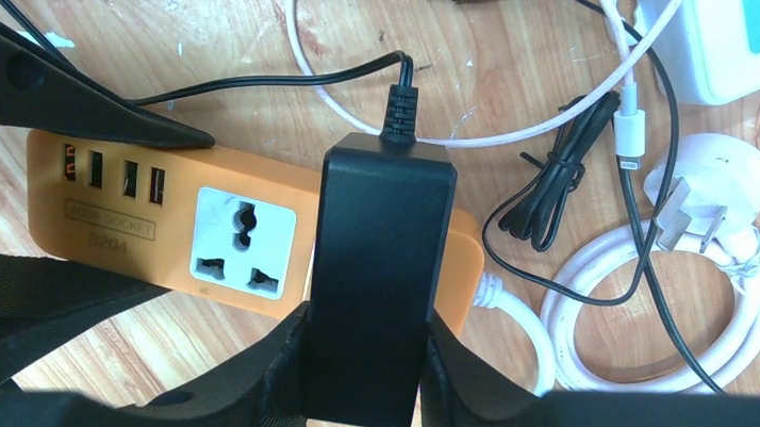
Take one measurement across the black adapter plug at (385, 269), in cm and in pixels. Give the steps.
Actual span: about 2.9 cm
Endpoints: (314, 260), (438, 276)
Span in pixels = sqrt((438 - 314)^2 + (276 - 260)^2) = 125 px
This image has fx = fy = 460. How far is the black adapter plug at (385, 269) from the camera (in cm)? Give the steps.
Depth = focal length * actual span / span in pixels = 460 * 2.9 / 125 = 10.7 cm
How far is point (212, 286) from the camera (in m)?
0.162
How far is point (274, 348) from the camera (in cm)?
9.7
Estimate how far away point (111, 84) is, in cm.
17.2
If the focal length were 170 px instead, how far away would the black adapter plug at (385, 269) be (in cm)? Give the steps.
Depth = focal length * actual span / span in pixels = 170 * 2.9 / 125 = 3.9 cm
